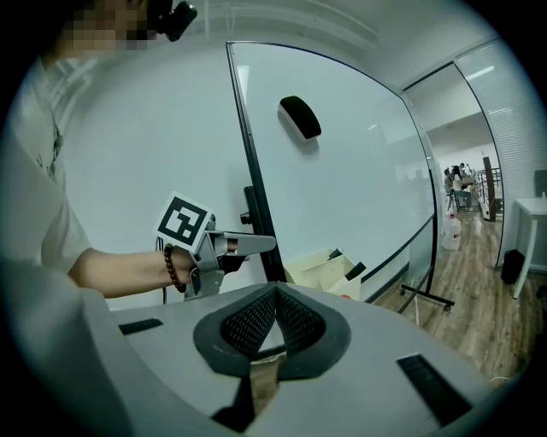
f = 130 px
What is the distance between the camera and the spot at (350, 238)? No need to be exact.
about 13 inches
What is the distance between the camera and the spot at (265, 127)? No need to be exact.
about 10 inches
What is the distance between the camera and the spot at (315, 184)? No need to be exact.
about 11 inches
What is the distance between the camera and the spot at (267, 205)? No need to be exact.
about 11 inches
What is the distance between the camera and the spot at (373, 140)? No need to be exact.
about 14 inches
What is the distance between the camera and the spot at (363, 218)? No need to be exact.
about 13 inches
